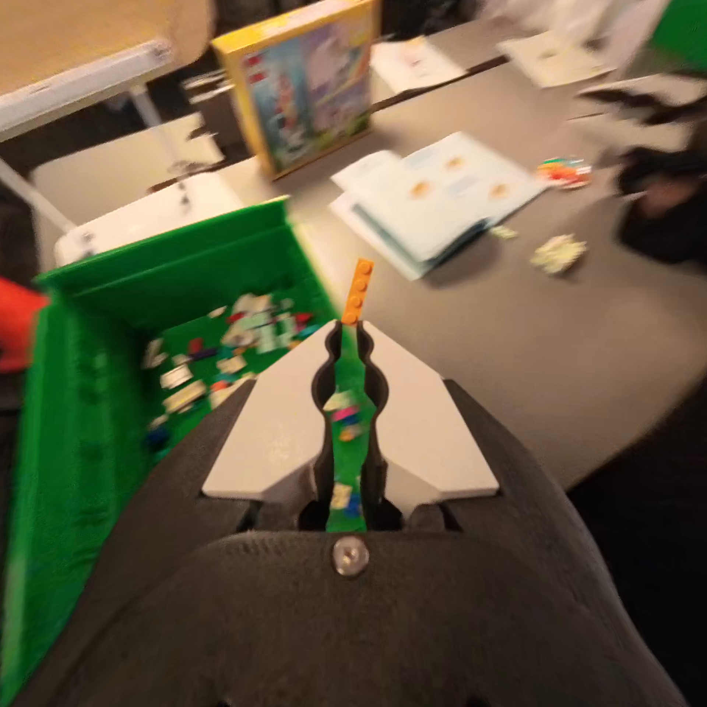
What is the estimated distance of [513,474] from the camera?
6.8 centimetres

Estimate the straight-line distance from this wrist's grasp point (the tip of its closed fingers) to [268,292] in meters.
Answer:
0.225

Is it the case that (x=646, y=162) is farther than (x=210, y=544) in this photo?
Yes

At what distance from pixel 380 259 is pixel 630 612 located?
1.225ft

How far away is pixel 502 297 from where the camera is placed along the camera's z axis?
1.094 ft

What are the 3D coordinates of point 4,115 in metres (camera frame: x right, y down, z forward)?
(-0.270, -0.184, 0.230)

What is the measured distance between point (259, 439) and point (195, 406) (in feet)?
0.842

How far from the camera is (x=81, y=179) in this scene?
18.03 inches

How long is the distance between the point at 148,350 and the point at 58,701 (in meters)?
0.341

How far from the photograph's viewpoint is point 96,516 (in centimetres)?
20.7

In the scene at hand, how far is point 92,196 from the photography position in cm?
44.0

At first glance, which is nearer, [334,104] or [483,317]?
[483,317]

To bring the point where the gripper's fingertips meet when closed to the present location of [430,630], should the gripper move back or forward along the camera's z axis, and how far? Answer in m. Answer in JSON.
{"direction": "back", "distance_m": 0.110}

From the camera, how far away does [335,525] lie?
244mm

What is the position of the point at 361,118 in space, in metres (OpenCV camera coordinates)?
(0.012, -0.355, 0.447)

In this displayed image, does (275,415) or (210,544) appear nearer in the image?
(210,544)

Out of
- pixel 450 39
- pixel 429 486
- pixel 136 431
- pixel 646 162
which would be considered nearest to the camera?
pixel 429 486

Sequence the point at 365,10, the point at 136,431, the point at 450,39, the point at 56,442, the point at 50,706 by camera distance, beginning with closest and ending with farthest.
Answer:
1. the point at 50,706
2. the point at 56,442
3. the point at 136,431
4. the point at 365,10
5. the point at 450,39

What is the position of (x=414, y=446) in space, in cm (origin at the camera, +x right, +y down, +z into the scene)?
(1.5, 2.3, 7.4)

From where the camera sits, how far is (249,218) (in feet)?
0.875

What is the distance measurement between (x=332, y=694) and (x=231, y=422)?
5.8 centimetres

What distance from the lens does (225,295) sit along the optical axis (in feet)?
1.071

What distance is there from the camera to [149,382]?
306 mm

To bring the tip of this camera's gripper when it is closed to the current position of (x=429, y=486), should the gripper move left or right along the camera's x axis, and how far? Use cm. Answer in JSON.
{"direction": "right", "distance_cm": 1.7}

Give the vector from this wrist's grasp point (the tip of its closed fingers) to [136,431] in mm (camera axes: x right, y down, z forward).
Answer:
(-196, 85, 115)

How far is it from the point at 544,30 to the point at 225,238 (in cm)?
78.7

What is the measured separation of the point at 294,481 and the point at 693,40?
3.013ft
